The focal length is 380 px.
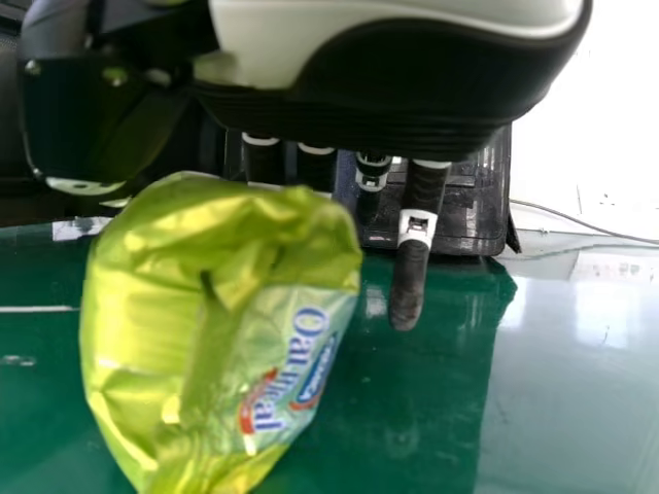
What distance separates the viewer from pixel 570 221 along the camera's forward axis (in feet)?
1.86

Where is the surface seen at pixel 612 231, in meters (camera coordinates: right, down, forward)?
(0.452, 0.014, 0.538)

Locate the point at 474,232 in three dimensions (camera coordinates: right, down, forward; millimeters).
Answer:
(90, 6, 253)

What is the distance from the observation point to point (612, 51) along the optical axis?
1.792 ft

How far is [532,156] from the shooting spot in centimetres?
61.6

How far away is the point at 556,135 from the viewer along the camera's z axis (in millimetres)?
601

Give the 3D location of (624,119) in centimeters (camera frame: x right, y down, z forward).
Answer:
(50.6, -18.6, 54.8)

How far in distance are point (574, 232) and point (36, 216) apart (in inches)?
29.85

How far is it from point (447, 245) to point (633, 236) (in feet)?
1.60

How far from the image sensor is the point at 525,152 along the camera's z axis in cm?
62.1

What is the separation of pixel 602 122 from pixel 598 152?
0.186 ft

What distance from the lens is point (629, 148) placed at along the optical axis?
0.55 m

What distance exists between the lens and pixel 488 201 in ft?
0.82

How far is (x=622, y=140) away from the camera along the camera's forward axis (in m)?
0.55

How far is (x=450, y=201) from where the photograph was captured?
10.20 inches
